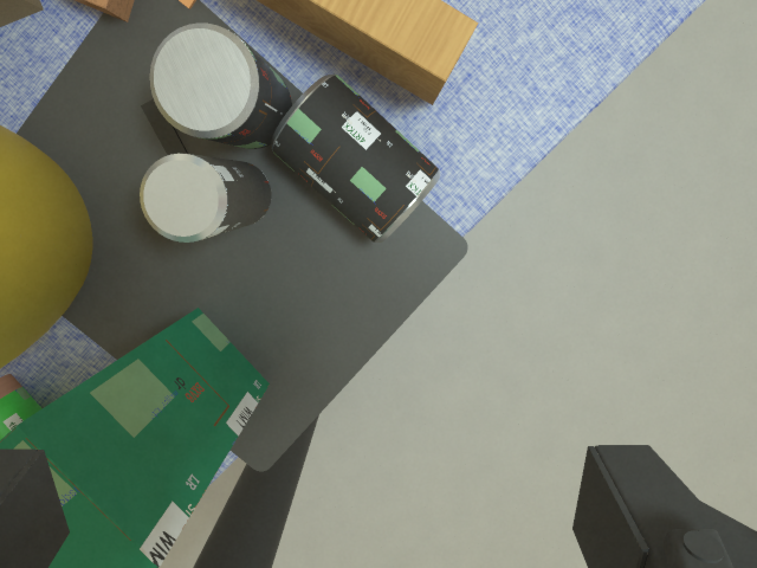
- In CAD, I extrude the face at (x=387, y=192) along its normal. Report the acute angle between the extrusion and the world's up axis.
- roughly 2 degrees
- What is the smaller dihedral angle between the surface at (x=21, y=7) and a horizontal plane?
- roughly 90 degrees
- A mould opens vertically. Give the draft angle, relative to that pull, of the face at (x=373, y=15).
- roughly 90 degrees
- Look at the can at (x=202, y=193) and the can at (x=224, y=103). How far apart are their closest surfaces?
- roughly 1 cm
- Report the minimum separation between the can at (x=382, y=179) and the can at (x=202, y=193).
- roughly 2 cm
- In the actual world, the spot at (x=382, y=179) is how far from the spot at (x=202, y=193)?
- roughly 12 cm
